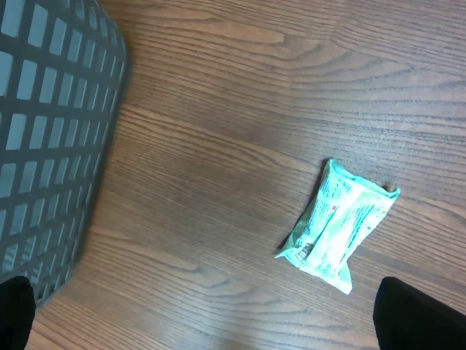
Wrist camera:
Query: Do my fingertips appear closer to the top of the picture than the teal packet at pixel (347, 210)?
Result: no
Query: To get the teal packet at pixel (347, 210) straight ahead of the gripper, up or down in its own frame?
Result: down
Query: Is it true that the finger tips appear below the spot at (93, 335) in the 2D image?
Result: no
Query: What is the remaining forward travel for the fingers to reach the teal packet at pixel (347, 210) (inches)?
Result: 8.8 inches
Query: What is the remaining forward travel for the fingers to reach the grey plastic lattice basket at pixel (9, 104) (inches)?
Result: 5.4 inches
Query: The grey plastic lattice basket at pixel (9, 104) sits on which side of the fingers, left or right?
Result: left
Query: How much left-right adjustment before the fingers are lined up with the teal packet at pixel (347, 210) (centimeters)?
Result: right 15.7 centimeters
